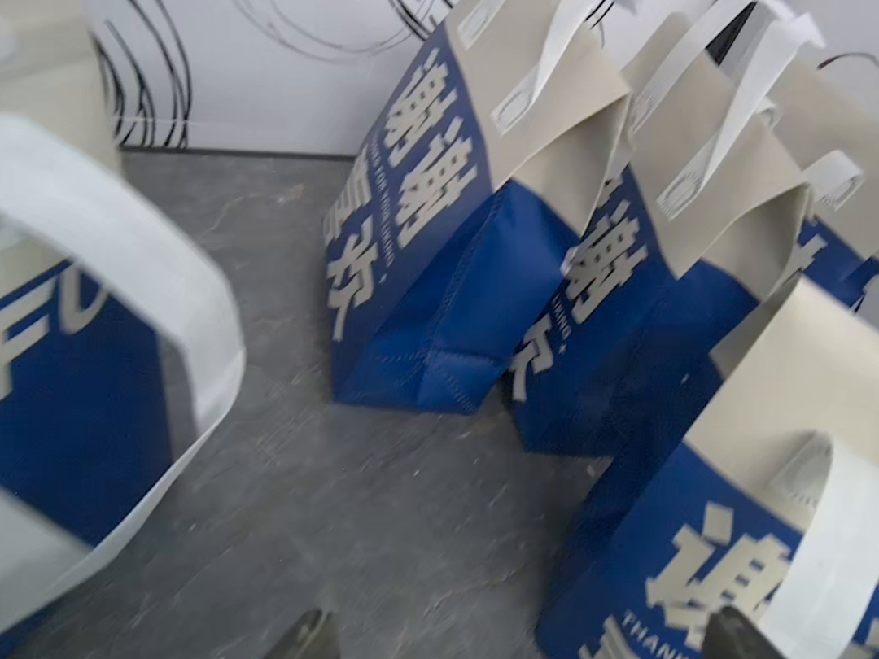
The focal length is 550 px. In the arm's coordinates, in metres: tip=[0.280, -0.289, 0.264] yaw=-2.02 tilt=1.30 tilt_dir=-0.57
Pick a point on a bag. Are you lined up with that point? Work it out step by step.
Bag: pixel (454, 224)
Spot straight below the gripper: below the image
Gap right in the image ≈ -0.005 m
Gap up in the image ≈ 0.214 m
Image right, in the arm's axes = (cos(yaw), sin(yaw)) = (cos(-2.02), sin(-2.02)) = (-0.434, -0.901)
Image up, in the arm's axes = (-sin(yaw), cos(yaw)) = (0.901, -0.434)
Move = gap right * image right + gap up * image up = -0.005 * (-0.434, -0.901) + 0.214 * (0.901, -0.434) = (0.195, -0.088) m
Goal = tip + move = (0.280, -0.289) + (0.195, -0.088) = (0.475, -0.377) m
Distance to move = sqrt(0.195^2 + (-0.088)^2) = 0.214 m
Lined up (within 0.02 m)? 0.214 >= 0.02, so no
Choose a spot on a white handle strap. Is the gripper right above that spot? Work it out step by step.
White handle strap: pixel (828, 477)
Spot straight below the gripper: below the image
Gap right in the image ≈ 0.127 m
Gap up in the image ≈ 0.069 m
Image right, in the arm's axes = (cos(yaw), sin(yaw)) = (cos(-2.02), sin(-2.02)) = (-0.434, -0.901)
Image up, in the arm's axes = (-sin(yaw), cos(yaw)) = (0.901, -0.434)
Move = gap right * image right + gap up * image up = 0.127 * (-0.434, -0.901) + 0.069 * (0.901, -0.434) = (0.007, -0.144) m
Goal = tip + move = (0.280, -0.289) + (0.007, -0.144) = (0.287, -0.433) m
Distance to move = sqrt(0.007^2 + (-0.144)^2) = 0.144 m
Lined up (within 0.02 m)? 0.144 >= 0.02, so no
